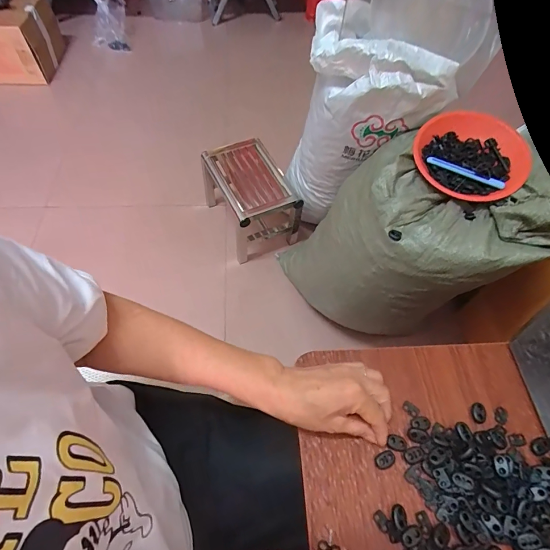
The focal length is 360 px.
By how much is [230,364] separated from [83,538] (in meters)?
0.171

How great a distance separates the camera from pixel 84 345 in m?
0.325

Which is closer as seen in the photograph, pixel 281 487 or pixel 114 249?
pixel 281 487

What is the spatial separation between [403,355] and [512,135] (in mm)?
513

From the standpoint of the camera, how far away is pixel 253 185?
50.70 inches

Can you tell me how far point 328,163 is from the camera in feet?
2.839

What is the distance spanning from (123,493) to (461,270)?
0.562 m

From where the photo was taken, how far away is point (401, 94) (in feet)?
2.145

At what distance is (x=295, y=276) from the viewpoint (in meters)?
1.048

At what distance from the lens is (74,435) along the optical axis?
0.813 ft

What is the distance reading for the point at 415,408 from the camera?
1.332ft

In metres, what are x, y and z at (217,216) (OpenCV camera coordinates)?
(-0.207, -0.213, 1.294)

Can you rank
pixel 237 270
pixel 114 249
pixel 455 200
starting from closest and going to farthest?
pixel 455 200 → pixel 237 270 → pixel 114 249

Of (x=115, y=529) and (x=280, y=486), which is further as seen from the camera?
(x=280, y=486)

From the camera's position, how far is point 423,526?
34.7cm

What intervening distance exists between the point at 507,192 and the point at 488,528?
0.513m

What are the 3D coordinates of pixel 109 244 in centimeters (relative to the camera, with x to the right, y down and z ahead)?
(-64.0, -12.0, 138.0)

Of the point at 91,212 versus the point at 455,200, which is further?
the point at 91,212

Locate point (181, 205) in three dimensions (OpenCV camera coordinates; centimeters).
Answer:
(-33.7, -25.1, 128.9)

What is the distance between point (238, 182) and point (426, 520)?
43.38 inches

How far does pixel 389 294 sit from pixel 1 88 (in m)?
2.003

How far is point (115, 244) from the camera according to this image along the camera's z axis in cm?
139.8

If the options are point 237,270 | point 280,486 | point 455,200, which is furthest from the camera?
point 237,270
